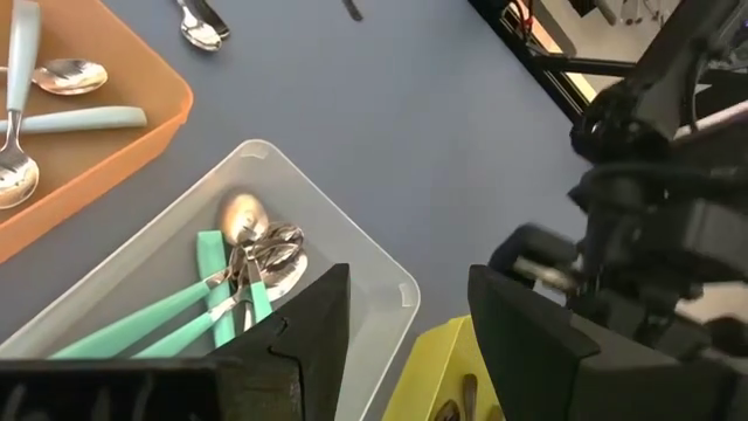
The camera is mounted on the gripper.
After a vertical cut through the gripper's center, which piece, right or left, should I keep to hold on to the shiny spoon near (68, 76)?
left
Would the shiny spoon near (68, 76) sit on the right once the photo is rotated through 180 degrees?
yes
